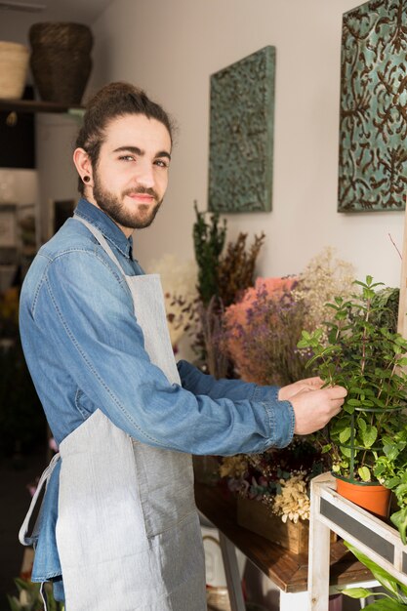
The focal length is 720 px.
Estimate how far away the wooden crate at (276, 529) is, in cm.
180.0
